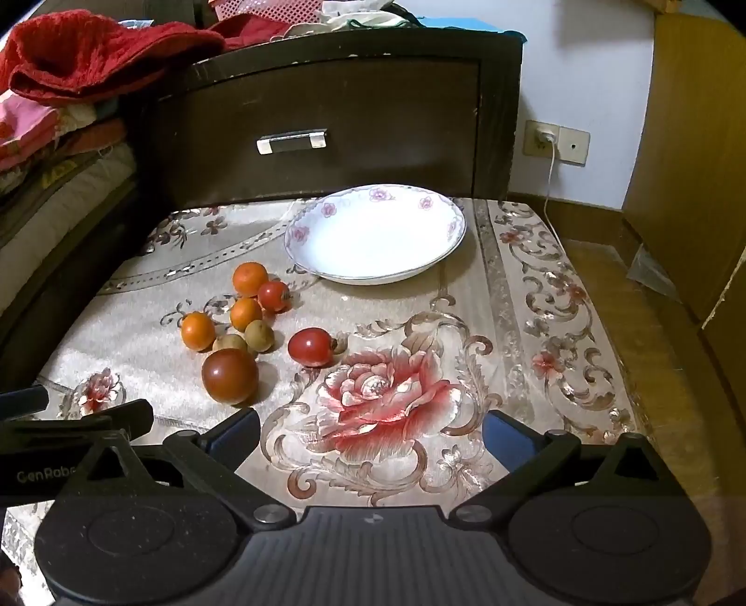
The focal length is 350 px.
Q1. From the camera's view, which way should the small red tomato at (312,346) not be slid if it is meant to get closer to the wall socket sideways: right or left?
A1. left

Q2. To make the small red tomato at (312,346) as far from the camera as the wall socket, which way would the small red tomato at (312,346) need to move, toward the camera or away from the camera?
A2. away from the camera

Q3. If the small red tomato at (312,346) and the wall socket were packed into a tray keeping their left-to-right order from the photo, which end would the wall socket go in, right or left?
A3. right

Q4. If the camera fired its flash, would the small red tomato at (312,346) catch more of that light than the wall socket?
A4. yes

